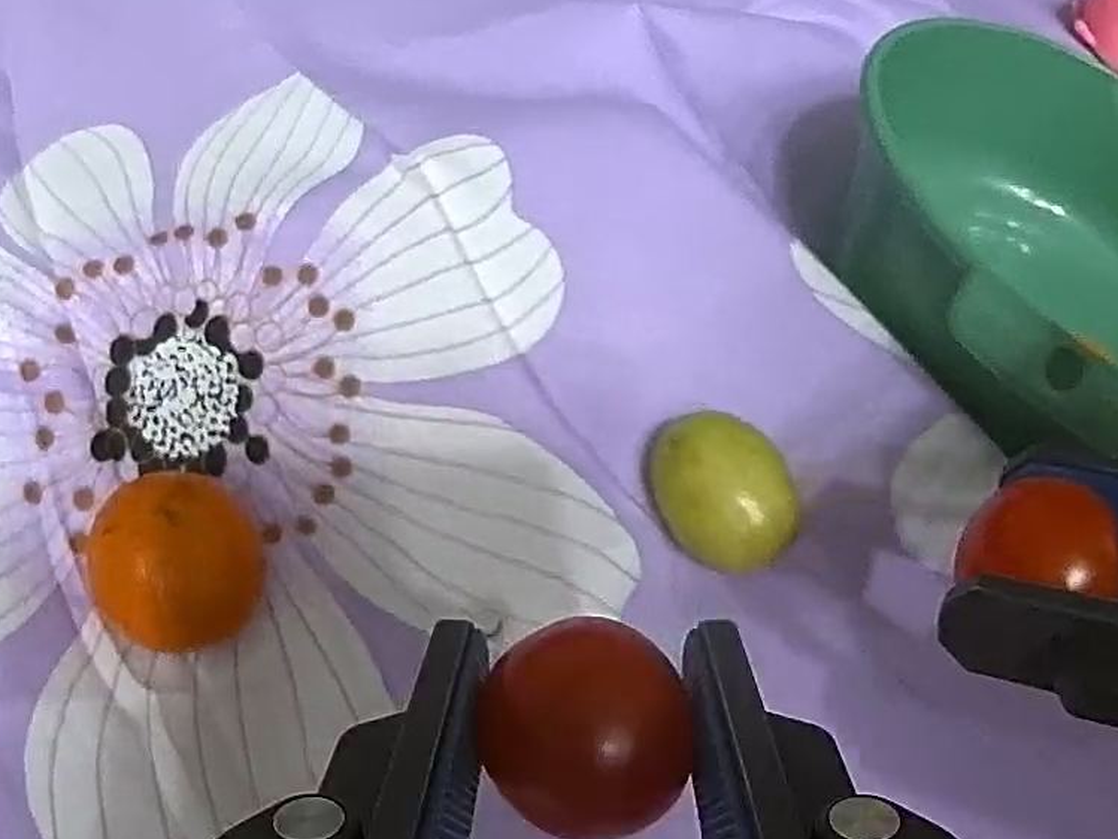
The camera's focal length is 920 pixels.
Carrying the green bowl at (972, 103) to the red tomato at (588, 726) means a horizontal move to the left in the frame.
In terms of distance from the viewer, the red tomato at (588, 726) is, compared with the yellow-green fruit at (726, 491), closer.
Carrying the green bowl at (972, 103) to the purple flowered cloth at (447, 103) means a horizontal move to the left in the frame.
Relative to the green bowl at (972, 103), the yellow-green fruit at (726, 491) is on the left in the image.
